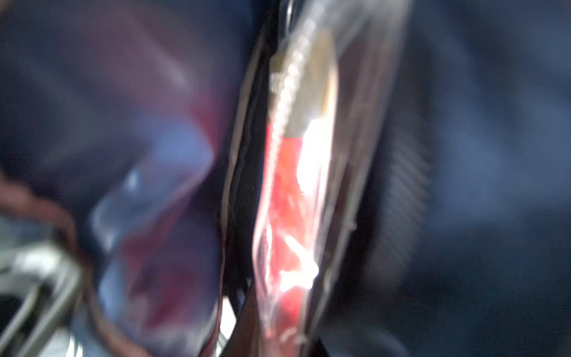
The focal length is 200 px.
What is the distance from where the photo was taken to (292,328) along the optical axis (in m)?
0.066

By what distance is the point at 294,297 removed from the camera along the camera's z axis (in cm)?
7.9

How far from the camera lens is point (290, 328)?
67 millimetres

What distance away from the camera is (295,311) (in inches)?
2.84

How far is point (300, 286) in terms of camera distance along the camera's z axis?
8.4cm

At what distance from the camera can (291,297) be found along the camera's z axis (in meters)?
0.081
